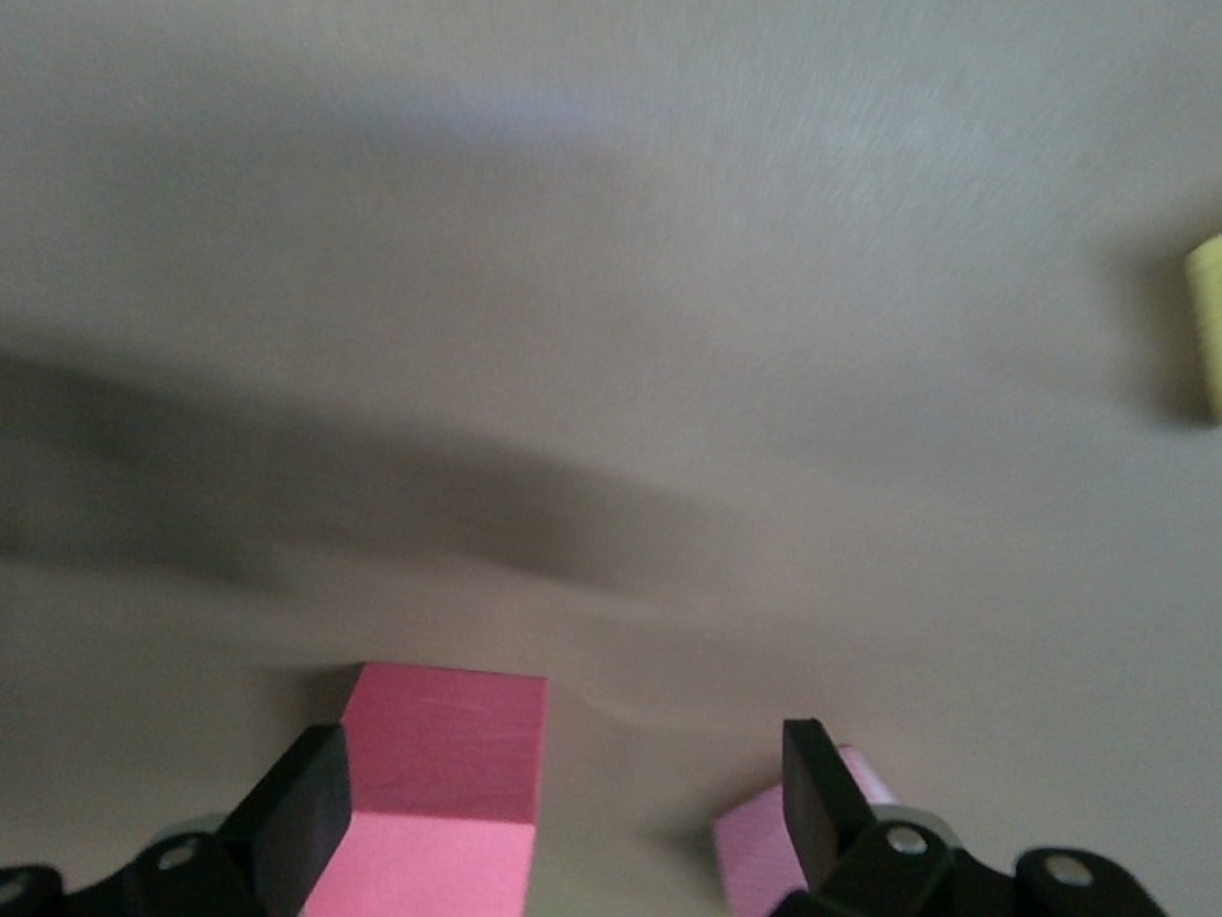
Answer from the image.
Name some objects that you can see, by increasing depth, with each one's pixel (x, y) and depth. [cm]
- pink block: [445, 767], 20.1 cm
- pink block: [758, 864], 24.0 cm

